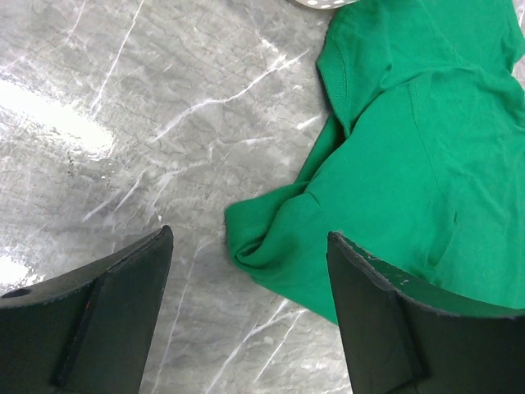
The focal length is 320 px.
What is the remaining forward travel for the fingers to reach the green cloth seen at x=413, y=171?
Approx. 0.130 m.
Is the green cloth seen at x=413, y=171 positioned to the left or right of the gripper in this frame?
right
